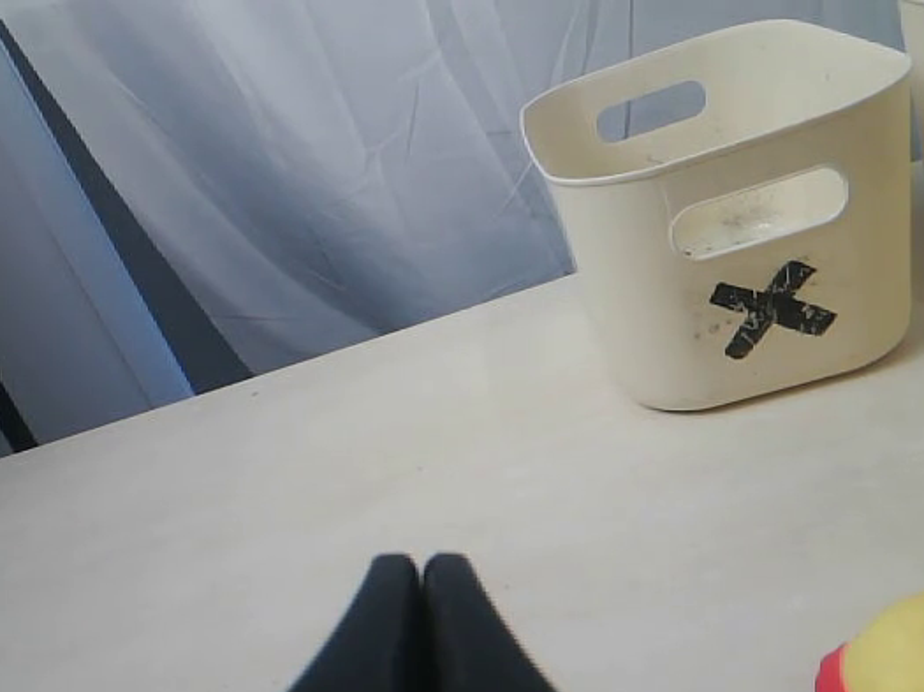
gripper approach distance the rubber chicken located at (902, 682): 118 mm
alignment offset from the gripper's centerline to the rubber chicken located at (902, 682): right by 148 mm and down by 108 mm
